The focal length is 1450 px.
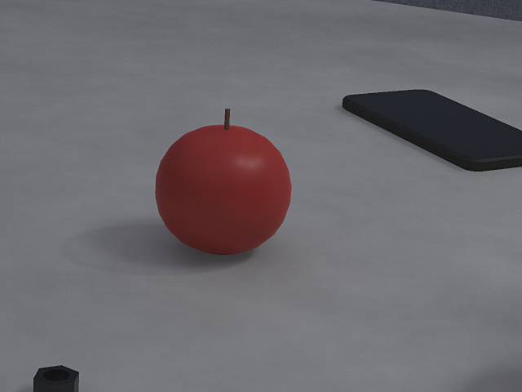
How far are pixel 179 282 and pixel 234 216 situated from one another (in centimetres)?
4.1

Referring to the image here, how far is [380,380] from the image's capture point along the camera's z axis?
59.9 centimetres

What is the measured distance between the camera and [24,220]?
0.752 metres

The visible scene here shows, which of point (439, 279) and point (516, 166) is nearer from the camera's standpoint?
point (439, 279)

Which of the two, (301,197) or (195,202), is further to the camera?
(301,197)

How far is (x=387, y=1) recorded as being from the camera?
11.533ft

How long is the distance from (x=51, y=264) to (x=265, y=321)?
0.380 ft

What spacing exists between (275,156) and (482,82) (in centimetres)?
42.5

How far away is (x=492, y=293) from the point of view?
69.6 cm

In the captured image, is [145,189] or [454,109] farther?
[454,109]

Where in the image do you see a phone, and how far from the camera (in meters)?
[442, 127], 0.939 meters

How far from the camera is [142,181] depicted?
0.823m

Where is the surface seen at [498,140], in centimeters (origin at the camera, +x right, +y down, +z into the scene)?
(15.1, -3.5, 91.8)

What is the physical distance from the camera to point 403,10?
1.342m

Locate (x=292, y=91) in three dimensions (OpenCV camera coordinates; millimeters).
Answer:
(22, -75, 1037)

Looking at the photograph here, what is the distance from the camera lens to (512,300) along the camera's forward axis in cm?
69.0

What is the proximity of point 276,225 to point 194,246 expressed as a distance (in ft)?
0.136

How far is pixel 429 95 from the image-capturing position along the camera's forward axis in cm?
101.5
